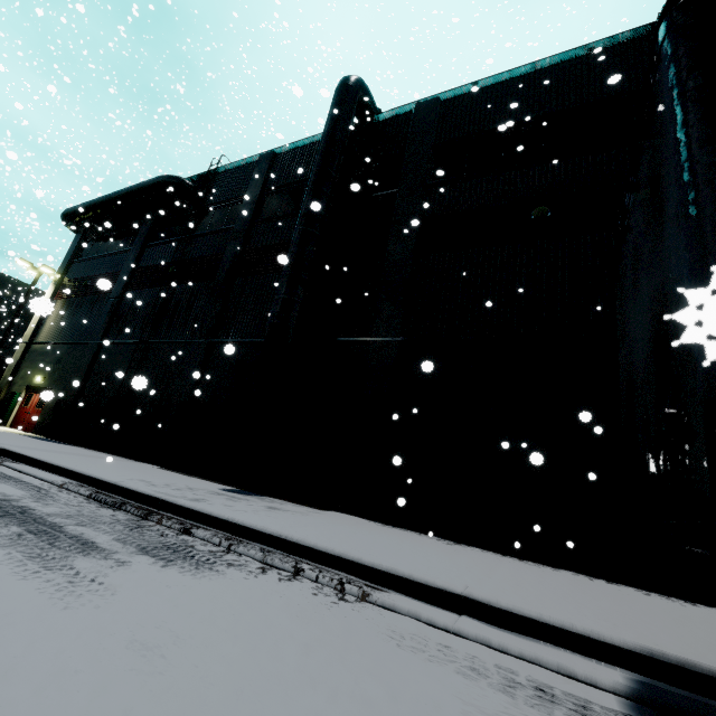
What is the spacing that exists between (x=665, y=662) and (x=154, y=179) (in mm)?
24081

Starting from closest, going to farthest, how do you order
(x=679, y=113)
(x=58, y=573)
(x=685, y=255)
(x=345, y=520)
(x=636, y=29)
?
(x=685, y=255)
(x=679, y=113)
(x=58, y=573)
(x=345, y=520)
(x=636, y=29)

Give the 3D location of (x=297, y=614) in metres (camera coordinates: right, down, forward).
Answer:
(-0.52, 2.19, 3.05)

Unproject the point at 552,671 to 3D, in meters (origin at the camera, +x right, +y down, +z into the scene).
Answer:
(1.58, 2.55, 2.91)

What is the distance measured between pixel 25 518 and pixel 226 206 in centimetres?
1672

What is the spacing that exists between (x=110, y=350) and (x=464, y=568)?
61.5ft

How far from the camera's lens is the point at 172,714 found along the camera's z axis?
5.48 feet

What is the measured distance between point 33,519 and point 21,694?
3.62 metres

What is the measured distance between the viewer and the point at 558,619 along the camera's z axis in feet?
10.9

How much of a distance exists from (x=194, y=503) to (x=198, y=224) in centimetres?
1662

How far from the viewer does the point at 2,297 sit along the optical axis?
4000 centimetres

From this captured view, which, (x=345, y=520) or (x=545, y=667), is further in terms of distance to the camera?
(x=345, y=520)

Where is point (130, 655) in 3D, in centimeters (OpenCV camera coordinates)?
(-130, 170, 205)

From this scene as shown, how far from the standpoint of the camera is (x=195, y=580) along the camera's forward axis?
337 cm

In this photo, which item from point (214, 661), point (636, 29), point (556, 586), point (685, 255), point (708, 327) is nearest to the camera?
point (708, 327)

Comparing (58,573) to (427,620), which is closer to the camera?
(58,573)

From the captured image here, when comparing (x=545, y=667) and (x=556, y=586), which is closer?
(x=545, y=667)

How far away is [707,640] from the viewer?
3738mm

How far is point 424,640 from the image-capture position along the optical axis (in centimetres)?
303

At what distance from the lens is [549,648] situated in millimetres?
3207

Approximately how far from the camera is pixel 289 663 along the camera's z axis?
229 cm

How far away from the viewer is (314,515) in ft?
25.4

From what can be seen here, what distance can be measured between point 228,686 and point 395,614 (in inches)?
80.2
